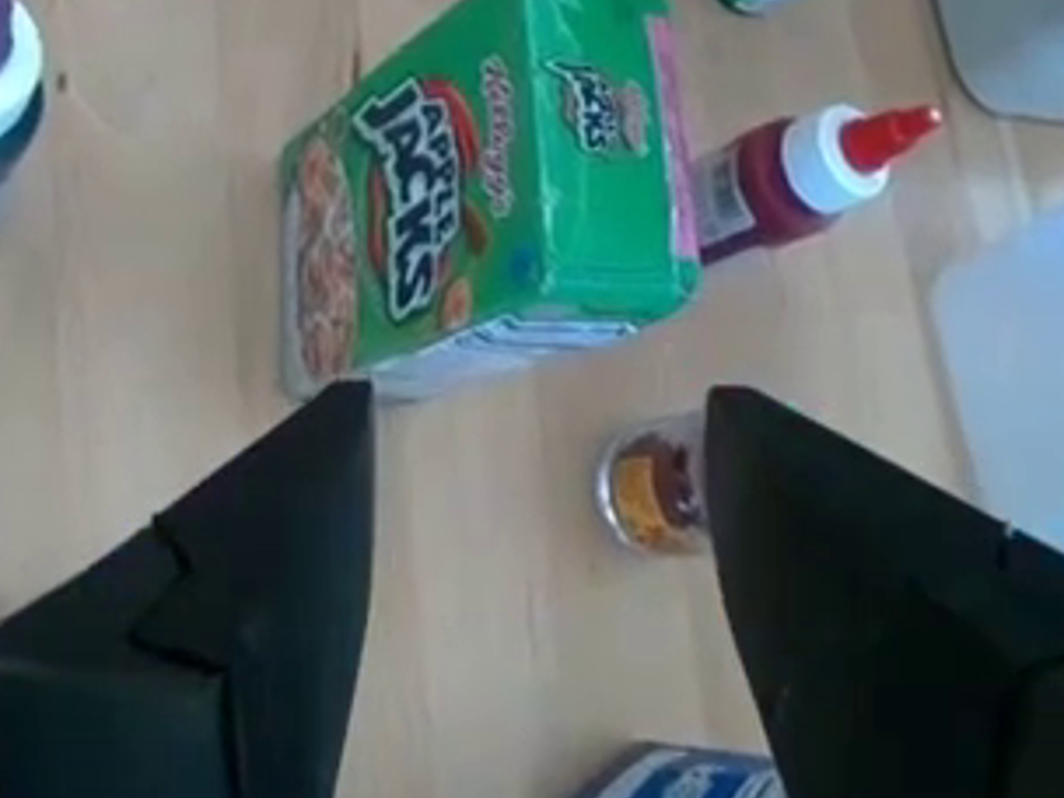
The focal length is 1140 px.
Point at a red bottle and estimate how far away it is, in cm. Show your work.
Pixel: (796, 173)
Edges: (798, 116), (832, 219)
Size in pixels = √((832 − 798)² + (219 − 116)²) = 108 px
Actual size ≈ 3.0 cm
Distance from the camera = focal length × actual size ÷ size in pixels = 1140 × 3.0 ÷ 108 = 31.7 cm
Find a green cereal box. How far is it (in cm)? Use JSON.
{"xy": [488, 201], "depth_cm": 23.2}
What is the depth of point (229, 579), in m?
0.067
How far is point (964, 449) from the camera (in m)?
0.441
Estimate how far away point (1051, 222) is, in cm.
40.7
